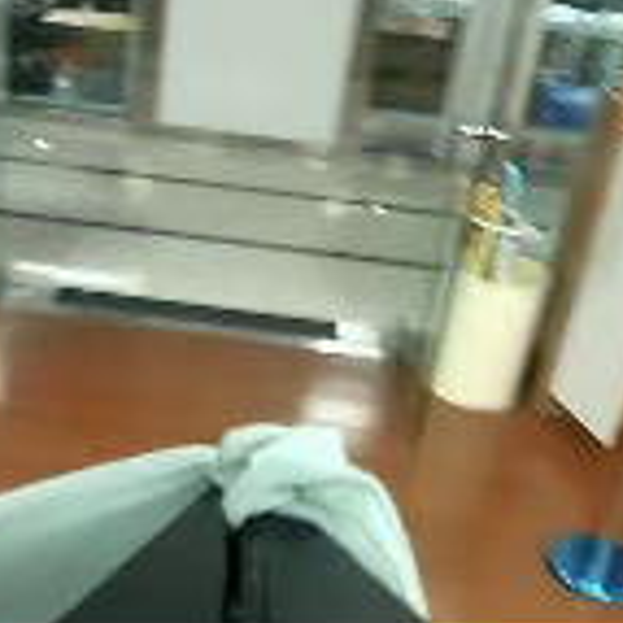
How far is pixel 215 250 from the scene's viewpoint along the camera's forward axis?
105.91 inches

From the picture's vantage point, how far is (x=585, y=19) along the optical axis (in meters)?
2.30

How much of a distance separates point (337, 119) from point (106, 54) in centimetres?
59.2

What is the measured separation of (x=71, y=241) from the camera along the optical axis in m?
2.71

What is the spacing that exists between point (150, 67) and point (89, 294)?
27.00 inches

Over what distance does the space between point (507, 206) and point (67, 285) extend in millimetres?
1209

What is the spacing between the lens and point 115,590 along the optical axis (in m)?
0.14

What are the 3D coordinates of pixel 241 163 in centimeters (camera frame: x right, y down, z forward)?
(-17.9, -38.0, 255.3)

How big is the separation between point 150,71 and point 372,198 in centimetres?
64.0

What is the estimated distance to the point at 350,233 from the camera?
262.3 cm

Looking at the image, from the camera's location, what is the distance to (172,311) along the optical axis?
9.076 ft

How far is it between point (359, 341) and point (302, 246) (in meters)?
0.32

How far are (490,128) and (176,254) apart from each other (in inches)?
34.87

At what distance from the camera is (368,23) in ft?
7.68

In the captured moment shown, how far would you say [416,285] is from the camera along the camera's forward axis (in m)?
2.67

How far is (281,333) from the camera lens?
2.77m

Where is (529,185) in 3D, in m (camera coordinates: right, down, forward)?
(0.527, -0.308, 2.486)

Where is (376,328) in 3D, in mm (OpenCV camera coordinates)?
(176, 48, 2738)
